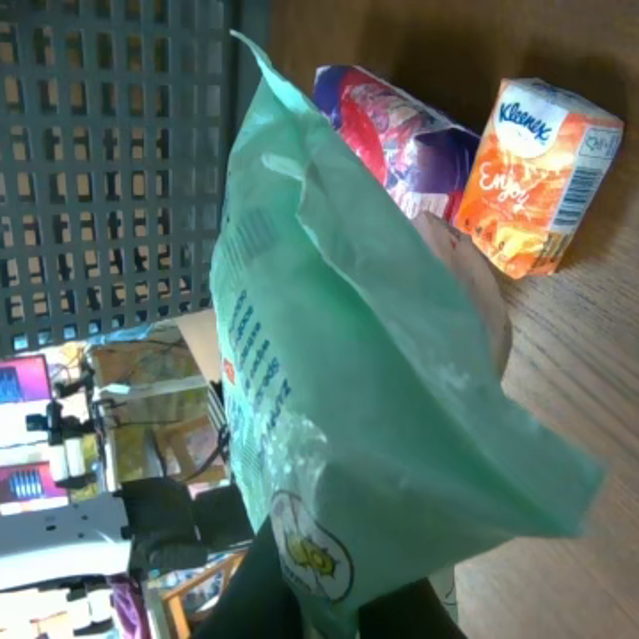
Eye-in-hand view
(1) Is the orange packet too wide to go between the gripper's fingers at their full opening of 0.9 inches?
Solution: Yes
(2) How do I get the orange packet at column 552, row 135 to the location of the gray plastic basket at column 84, row 94? Answer in camera directions: left/right, up/down, forward/back. In inches, please.
Solution: 11.3 inches to the left, then 4.3 inches up, then 9.3 inches forward
